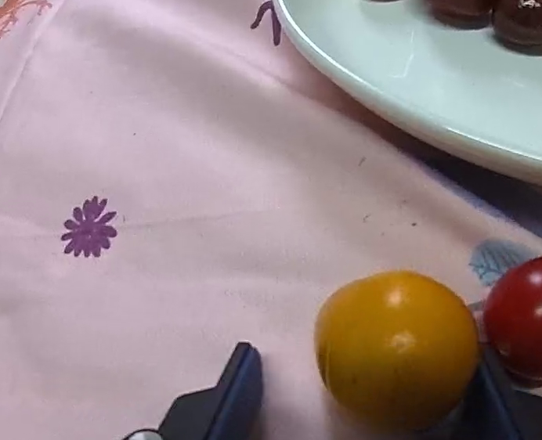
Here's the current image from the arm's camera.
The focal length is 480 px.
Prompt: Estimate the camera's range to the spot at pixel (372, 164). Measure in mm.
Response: 153 mm

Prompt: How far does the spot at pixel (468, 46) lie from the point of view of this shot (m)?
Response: 0.181 m

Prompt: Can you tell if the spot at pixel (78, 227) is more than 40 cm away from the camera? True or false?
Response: false

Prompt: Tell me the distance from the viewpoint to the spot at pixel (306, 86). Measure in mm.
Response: 185 mm

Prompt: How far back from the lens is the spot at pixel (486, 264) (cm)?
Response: 13.0 cm

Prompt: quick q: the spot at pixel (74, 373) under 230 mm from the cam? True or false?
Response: true

